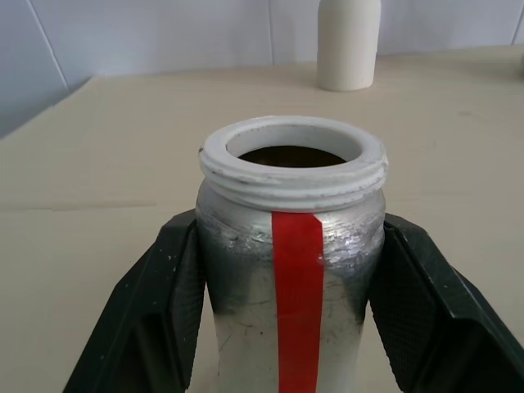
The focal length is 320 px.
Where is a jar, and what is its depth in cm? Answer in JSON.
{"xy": [291, 269], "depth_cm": 6.4}
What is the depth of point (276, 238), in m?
0.062
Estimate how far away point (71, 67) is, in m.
0.630
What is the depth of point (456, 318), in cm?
5.7
